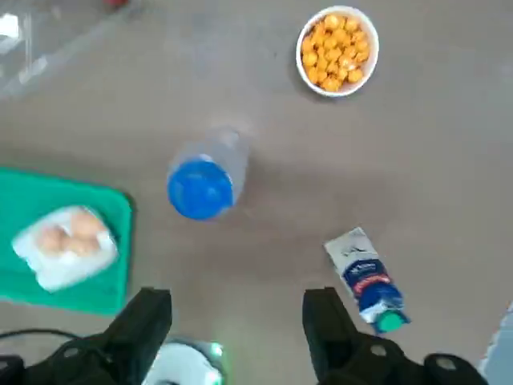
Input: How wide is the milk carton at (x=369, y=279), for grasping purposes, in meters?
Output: around 0.059 meters
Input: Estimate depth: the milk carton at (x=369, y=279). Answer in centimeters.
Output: around 43.2 centimeters
